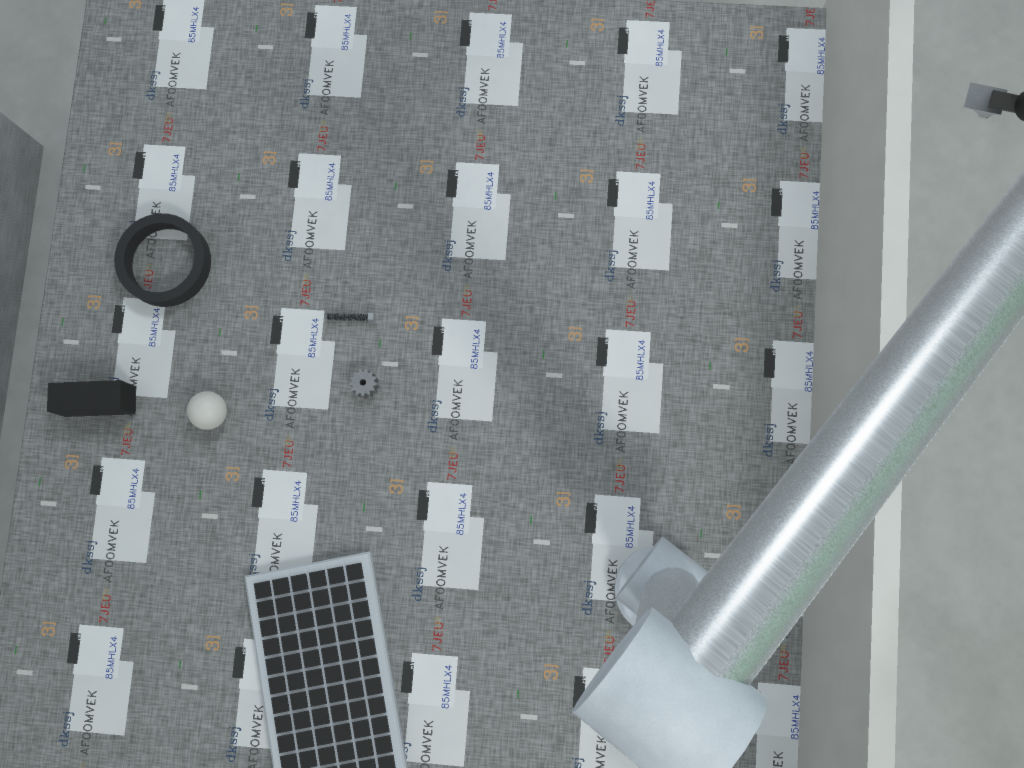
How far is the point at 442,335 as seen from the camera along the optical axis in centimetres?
120.3

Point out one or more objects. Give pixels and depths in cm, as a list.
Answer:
- gear [361,380]: 118.4 cm

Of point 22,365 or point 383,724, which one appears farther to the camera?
point 22,365

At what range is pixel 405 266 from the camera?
47.91 inches

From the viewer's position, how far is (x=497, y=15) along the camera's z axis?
4.123 ft

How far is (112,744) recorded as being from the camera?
1.154 metres

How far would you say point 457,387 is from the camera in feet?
3.914

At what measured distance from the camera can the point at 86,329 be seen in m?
1.225

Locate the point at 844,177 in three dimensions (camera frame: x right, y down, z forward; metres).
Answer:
(0.316, -0.196, 1.087)

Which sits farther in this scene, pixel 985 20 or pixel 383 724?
pixel 985 20

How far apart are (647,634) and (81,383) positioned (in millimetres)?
809

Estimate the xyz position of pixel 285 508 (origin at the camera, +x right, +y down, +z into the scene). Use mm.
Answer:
(-234, 129, 1182)

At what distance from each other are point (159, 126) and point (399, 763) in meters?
0.725

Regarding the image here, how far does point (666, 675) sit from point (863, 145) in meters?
0.637

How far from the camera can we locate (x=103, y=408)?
116.5cm

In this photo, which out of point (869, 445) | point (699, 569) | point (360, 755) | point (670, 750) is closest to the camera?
point (670, 750)

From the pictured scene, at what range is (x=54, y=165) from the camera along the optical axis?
1920 millimetres

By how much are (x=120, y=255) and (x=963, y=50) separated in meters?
1.388
